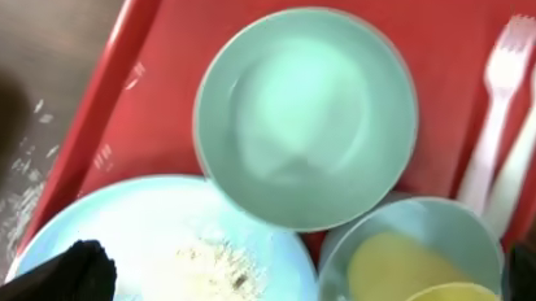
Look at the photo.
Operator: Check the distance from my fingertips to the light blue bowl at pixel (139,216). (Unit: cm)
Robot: 19.0 centimetres
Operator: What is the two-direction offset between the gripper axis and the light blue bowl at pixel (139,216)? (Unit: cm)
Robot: left 10.2 centimetres, then down 9.5 centimetres
